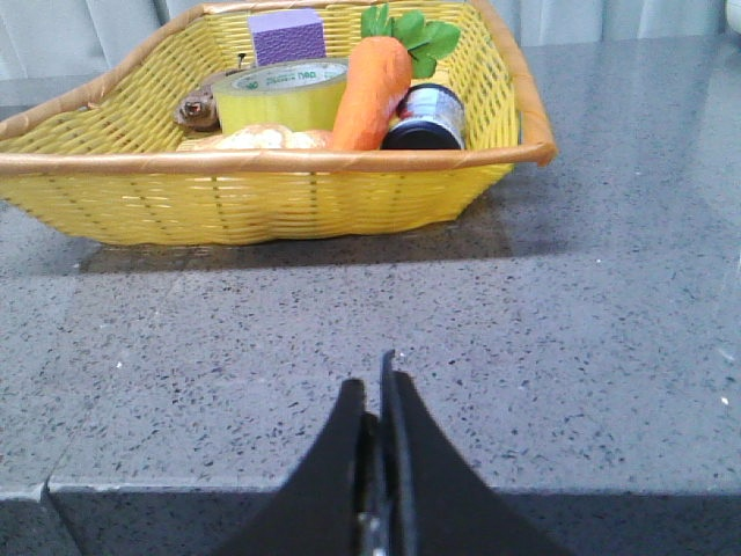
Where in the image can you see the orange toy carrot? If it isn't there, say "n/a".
column 371, row 87
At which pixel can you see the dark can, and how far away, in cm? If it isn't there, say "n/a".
column 425, row 119, 30.9 centimetres
